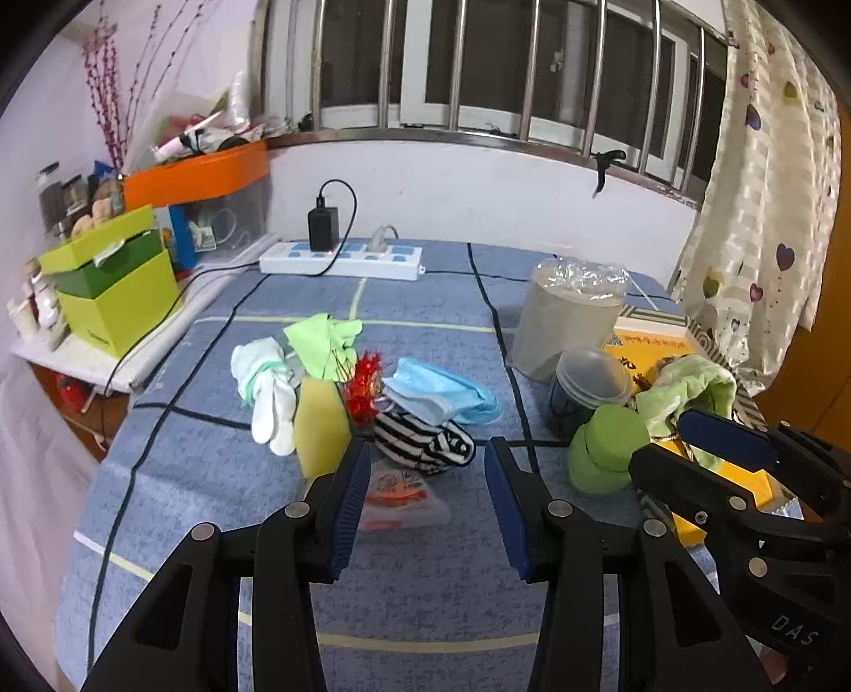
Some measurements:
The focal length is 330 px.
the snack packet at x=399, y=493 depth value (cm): 20.8
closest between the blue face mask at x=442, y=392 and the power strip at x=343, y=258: blue face mask
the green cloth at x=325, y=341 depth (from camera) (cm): 31.4
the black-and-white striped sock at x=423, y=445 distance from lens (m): 0.225
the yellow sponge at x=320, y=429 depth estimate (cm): 19.6
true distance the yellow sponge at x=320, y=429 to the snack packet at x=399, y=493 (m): 0.068
